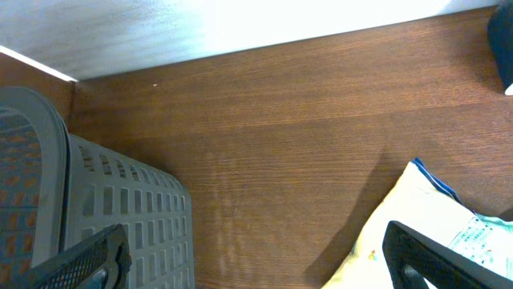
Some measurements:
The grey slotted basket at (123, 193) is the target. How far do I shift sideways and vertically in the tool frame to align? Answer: Shift 15.0 cm to the left and 10.4 cm down.
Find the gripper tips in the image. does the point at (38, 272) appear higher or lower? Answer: In the image, the point at (38, 272) appears lower than the gripper tips.
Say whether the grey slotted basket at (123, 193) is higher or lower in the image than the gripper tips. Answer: The grey slotted basket at (123, 193) is higher in the image.
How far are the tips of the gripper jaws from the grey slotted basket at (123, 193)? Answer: Estimated at 24.8 cm.
